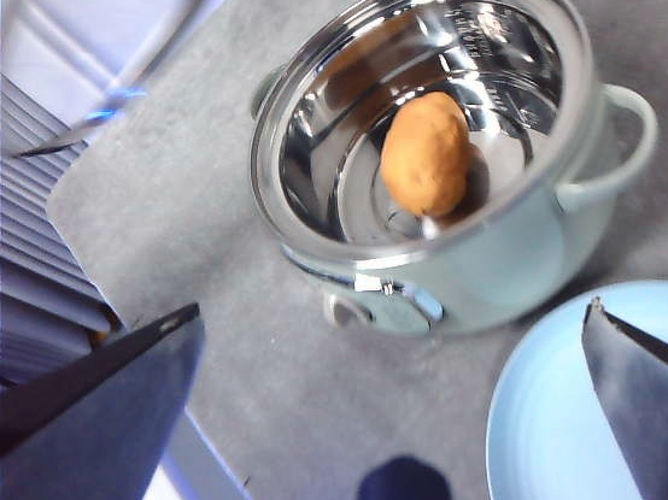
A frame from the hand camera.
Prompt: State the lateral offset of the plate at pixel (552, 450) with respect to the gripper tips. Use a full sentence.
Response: The arm's lateral step to align the jaws with the plate at pixel (552, 450) is 9.7 cm to the right.

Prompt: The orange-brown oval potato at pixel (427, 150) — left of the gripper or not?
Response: No.

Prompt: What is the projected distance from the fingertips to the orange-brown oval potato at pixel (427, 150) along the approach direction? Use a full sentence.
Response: Ignoring sideways offset, the orange-brown oval potato at pixel (427, 150) is ahead of the fingertips along the approach axis by 24.1 cm.

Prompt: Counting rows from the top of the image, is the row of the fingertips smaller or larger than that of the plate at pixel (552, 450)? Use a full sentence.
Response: The row number is smaller for the fingertips.

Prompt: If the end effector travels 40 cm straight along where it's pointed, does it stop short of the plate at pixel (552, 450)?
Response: No.

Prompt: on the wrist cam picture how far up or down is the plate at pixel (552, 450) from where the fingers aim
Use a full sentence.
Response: To line the gripper up with the plate at pixel (552, 450) in its own frame, it must move 18.4 cm down.

